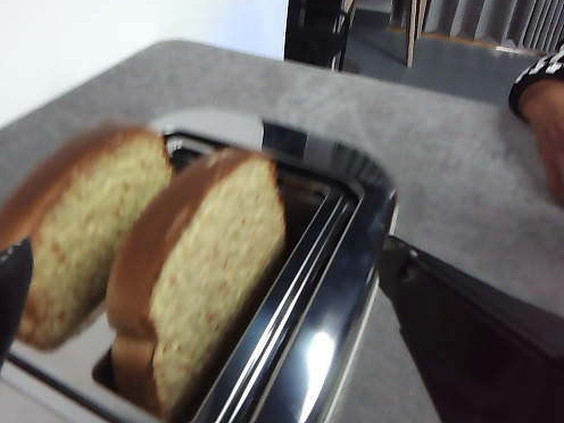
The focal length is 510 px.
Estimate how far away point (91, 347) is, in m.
0.183
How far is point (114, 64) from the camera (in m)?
0.853
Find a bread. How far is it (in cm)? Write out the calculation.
Location: (193, 257)
Edge pixels: (116, 384), (259, 155)
Apparent size = √((259 − 116)² + (384 − 155)²) = 270 px
Actual size ≈ 10.2 cm
Distance = focal length × actual size ÷ apparent size = 510 × 10.2 ÷ 270 = 19.3 cm
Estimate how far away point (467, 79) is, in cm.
267.8
